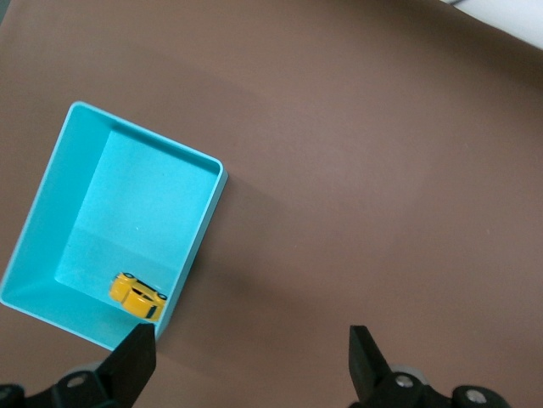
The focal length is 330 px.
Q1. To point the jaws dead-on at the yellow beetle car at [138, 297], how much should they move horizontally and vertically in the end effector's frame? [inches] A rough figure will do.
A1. It's 9 in left and 5 in down.

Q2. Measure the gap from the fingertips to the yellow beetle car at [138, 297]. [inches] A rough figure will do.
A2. Looks like 18 in.

